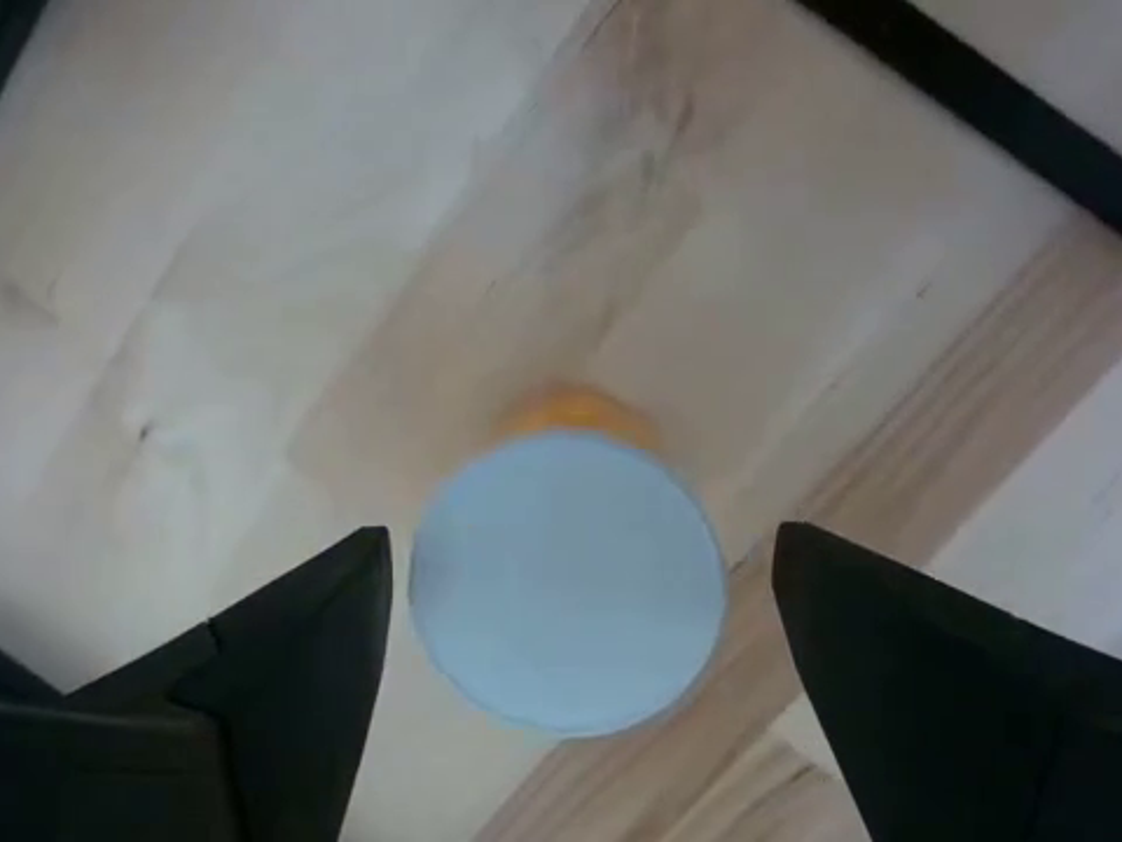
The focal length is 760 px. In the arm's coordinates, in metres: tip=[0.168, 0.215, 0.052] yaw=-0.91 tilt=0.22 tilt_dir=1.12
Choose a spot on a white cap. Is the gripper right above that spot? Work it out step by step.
White cap: at (566, 583)
Where the gripper would land: (582, 560)
Gap right in the picture: about -0.002 m
Gap up in the picture: about -0.004 m
Picture right, in the arm's axes = (cos(yaw), sin(yaw)) = (cos(-0.91), sin(-0.91)) = (0.614, -0.790)
Picture up, in the arm's axes = (-sin(yaw), cos(yaw)) = (0.790, 0.614)
Move = gap right * picture right + gap up * picture up = -0.002 * (0.614, -0.790) + (-0.004) * (0.790, 0.614) = (-0.004, -0.001) m
Target = tip + move = (0.168, 0.215) + (-0.004, -0.001) = (0.164, 0.214) m
Length of the move = sqrt((-0.004)^2 + (-0.001)^2) = 0.004 m
Lined up (within 0.02 m)? 0.004 < 0.02, so yes
